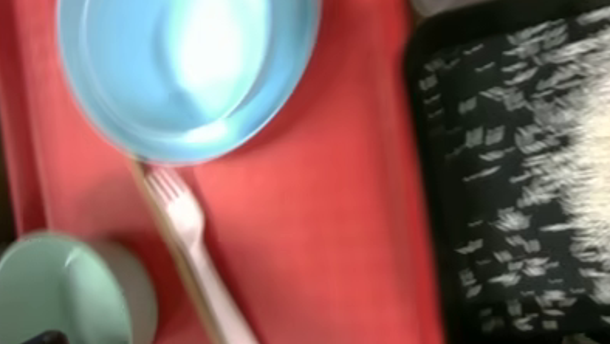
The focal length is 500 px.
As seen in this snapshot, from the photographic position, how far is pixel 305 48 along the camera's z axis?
0.28m

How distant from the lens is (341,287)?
0.31 meters

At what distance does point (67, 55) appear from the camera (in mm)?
342

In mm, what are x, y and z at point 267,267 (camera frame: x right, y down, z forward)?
(-25, 62, 328)

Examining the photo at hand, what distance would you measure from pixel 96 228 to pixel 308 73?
197 mm

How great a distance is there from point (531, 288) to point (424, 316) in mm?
61

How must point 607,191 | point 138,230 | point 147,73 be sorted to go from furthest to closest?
point 138,230, point 147,73, point 607,191

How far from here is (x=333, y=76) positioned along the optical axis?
0.994ft

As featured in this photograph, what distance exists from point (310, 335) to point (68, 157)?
0.718ft

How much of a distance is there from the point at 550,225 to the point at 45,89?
1.166 feet

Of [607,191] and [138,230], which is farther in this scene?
[138,230]

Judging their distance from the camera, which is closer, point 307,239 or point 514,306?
point 514,306

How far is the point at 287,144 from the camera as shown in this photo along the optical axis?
31.6 centimetres

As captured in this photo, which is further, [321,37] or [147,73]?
[147,73]

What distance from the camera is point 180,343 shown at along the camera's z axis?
13.95 inches

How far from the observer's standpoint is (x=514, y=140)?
271mm

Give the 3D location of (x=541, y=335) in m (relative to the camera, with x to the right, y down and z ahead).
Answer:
(0.131, 0.090, 0.275)

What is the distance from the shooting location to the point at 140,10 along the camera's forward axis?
32.4cm

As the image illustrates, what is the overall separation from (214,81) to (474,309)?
0.21 metres

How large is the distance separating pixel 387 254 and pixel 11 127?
291 millimetres

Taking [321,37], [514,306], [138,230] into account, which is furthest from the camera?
[138,230]

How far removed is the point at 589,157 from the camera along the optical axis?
259 millimetres

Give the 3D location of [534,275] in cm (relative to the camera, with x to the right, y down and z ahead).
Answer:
(12.7, 5.7, 27.3)
